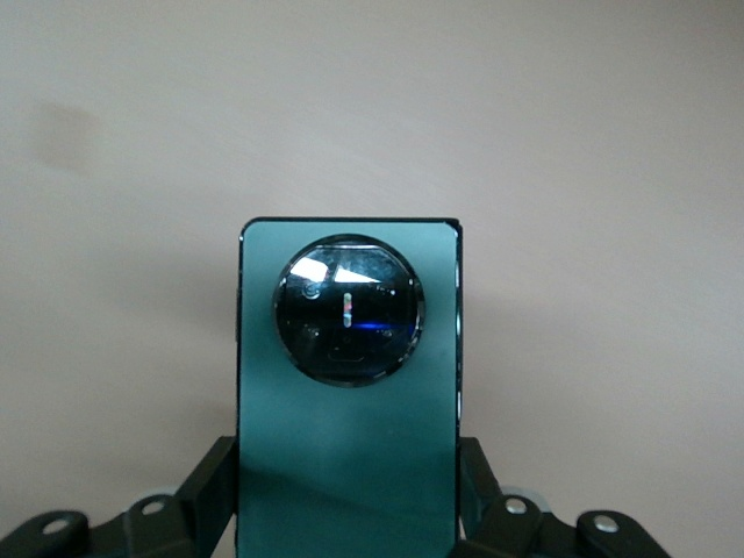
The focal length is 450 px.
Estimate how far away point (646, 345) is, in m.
0.240
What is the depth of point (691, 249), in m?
0.235
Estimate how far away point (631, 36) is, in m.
0.222
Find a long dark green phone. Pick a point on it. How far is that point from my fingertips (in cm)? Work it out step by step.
Where the fingertips would meet: at (347, 454), depth: about 16.4 cm
Long dark green phone: at (350, 302), depth: about 13.4 cm
Forward = object depth - fingertip depth = 13.4 - 16.4 = -3.0 cm
Right of the fingertips: about 0.3 cm
Down from the fingertips: about -5.7 cm
Distance = sqrt(forward^2 + right^2 + down^2) = sqrt((-3.0)^2 + 0.3^2 + (-5.7)^2) = 6.4 cm
